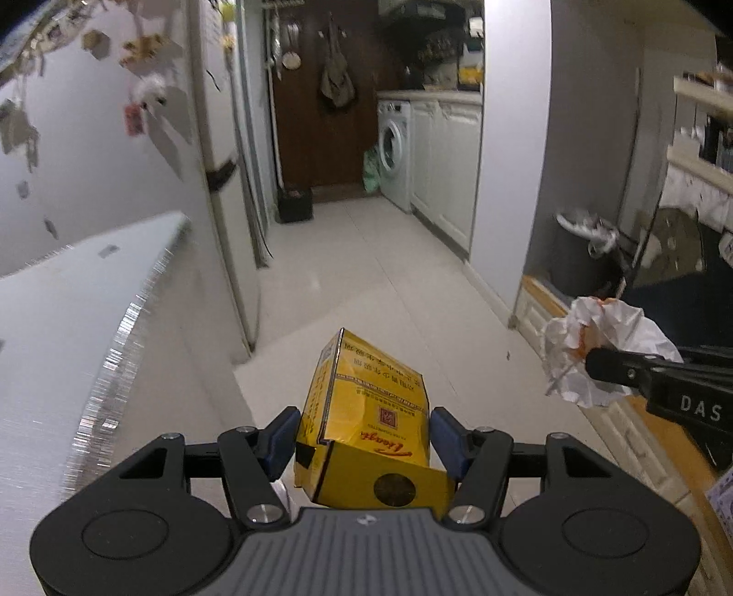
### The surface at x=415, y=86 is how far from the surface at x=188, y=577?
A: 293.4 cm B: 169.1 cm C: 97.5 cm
A

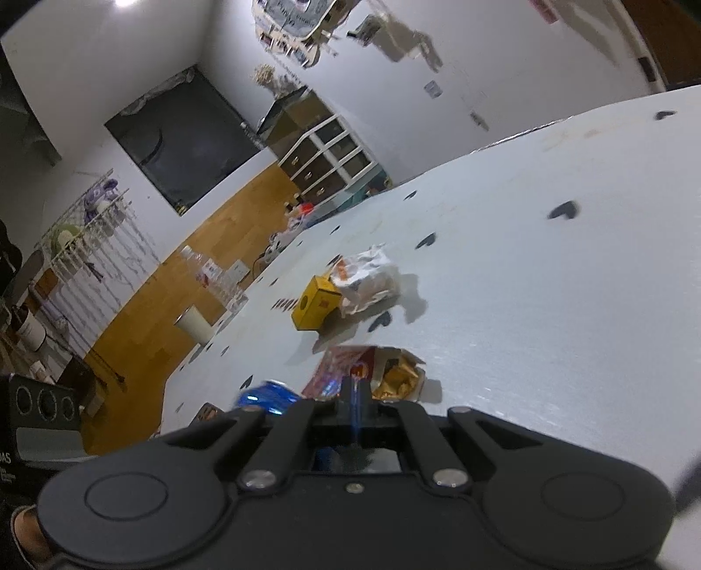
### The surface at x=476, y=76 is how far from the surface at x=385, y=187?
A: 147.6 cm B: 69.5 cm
B

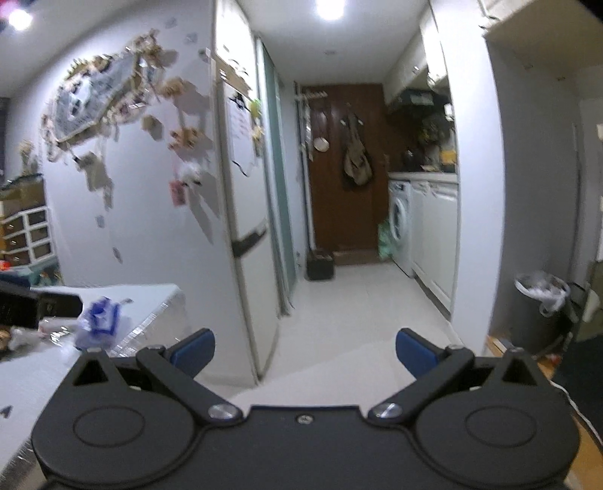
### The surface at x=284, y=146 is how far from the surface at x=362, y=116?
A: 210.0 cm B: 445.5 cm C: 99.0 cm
C

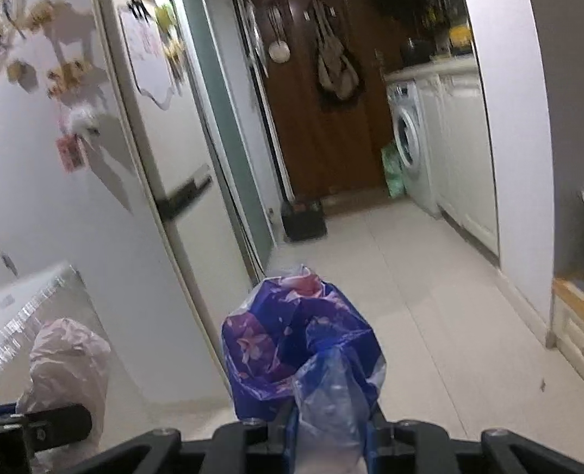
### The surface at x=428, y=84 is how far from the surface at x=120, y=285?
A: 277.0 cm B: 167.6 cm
B

